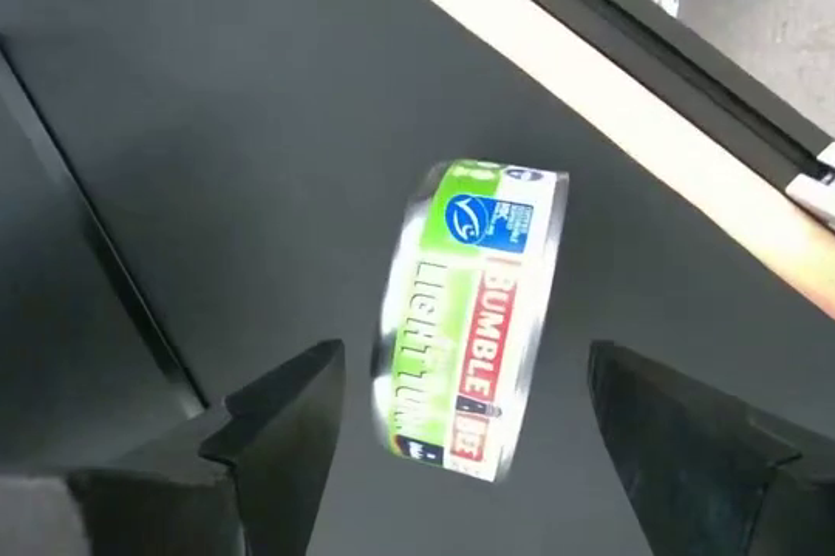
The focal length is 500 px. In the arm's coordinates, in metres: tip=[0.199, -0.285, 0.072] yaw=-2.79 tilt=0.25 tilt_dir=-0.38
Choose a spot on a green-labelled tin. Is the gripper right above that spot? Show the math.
Green-labelled tin: at (470, 315)
Going straight down, the gripper lands at: (466, 370)
Error right in the picture ≈ 0.000 m
Error up in the picture ≈ 0.013 m
Picture right, in the arm's axes = (cos(yaw), sin(yaw)) = (cos(-2.79), sin(-2.79)) = (-0.939, -0.344)
Picture up, in the arm's axes = (-sin(yaw), cos(yaw)) = (0.344, -0.939)
Move = error right × picture right + error up × picture up = 0.000 × (-0.939, -0.344) + 0.013 × (0.344, -0.939) = (0.004, -0.012) m
Target = tip + move = (0.199, -0.285) + (0.004, -0.012) = (0.203, -0.297) m
Length of the move = √(0.004² + (-0.012)²) = 0.013 m
Lined up (within 0.02 m)? 0.013 < 0.02, so yes
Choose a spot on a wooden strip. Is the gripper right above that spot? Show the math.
Wooden strip: at (725, 170)
Going straight down, the gripper lands at: (466, 370)
Error right in the picture ≈ 0.076 m
Error up in the picture ≈ 0.045 m
Picture right, in the arm's axes = (cos(yaw), sin(yaw)) = (cos(-2.79), sin(-2.79)) = (-0.939, -0.344)
Picture up, in the arm's axes = (-sin(yaw), cos(yaw)) = (0.344, -0.939)
Move = error right × picture right + error up × picture up = 0.076 × (-0.939, -0.344) + 0.045 × (0.344, -0.939) = (-0.056, -0.068) m
Target = tip + move = (0.199, -0.285) + (-0.056, -0.068) = (0.143, -0.353) m
Length of the move = √((-0.056)² + (-0.068)²) = 0.088 m
Lined up (within 0.02 m)? 0.088 ≥ 0.02, so no
